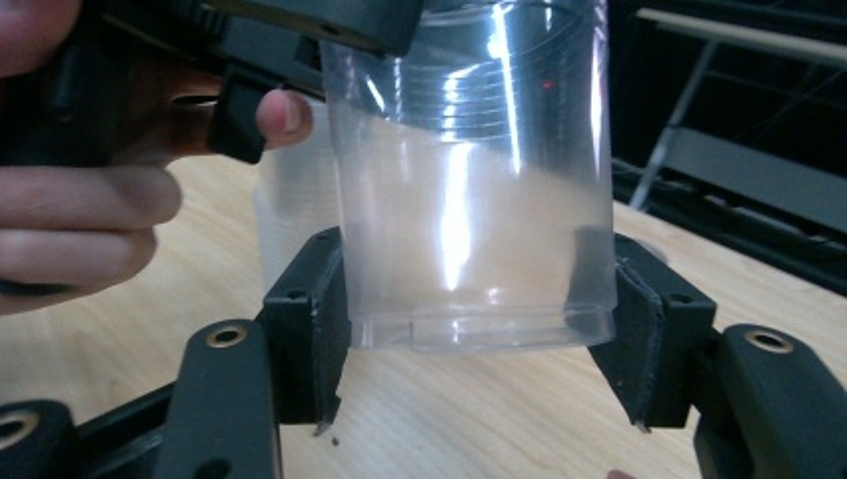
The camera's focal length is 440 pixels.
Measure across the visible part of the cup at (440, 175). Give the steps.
Physical size ≈ 4.7 cm
Opposite edges: (339, 180), (610, 169)
Size in the image = √((610 - 339)² + (180 - 169)²) = 271 px
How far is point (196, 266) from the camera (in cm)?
32.3
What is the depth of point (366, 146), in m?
0.073
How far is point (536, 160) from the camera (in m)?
0.070
